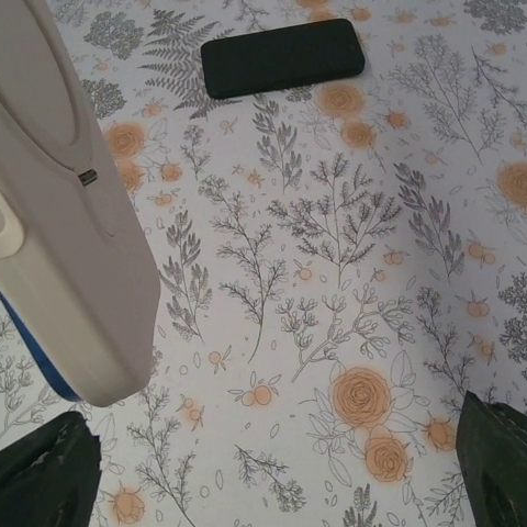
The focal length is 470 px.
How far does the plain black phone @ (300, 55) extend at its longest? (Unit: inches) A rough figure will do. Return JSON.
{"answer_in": 6}
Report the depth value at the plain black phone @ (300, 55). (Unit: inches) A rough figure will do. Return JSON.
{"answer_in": 17}
